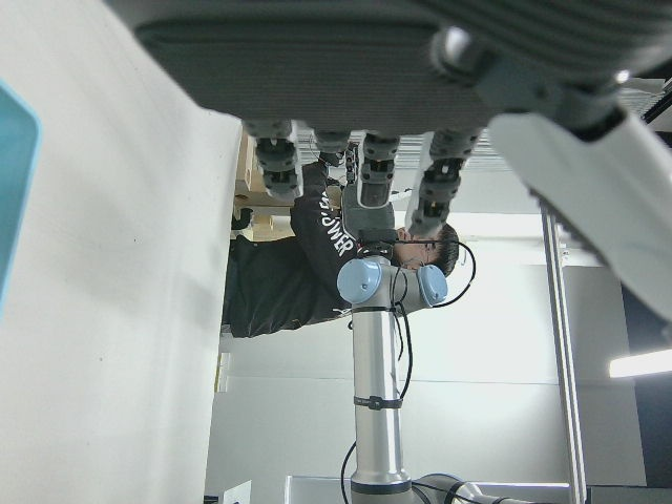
Let me know the depth of the surface at (187,287). (Unit: millimeters)

957

Going by depth from the camera, is the surface at (580,47) the nearer one relative to the surface at (363,324)? (yes/no)

Yes.

Depth estimate for the surface at (206,397), please. (Unit: millimeters)

1119

Give me the depth of the surface at (212,191). (Unit: millimeters)

1135

Tell me how far it is between the surface at (580,47) and the surface at (363,324). (Unit: millimeters)

743

The surface at (122,285) — depth? (Unit: millimeters)

669

How far back from the lens is the surface at (113,315)? (Unit: millimeters)

646

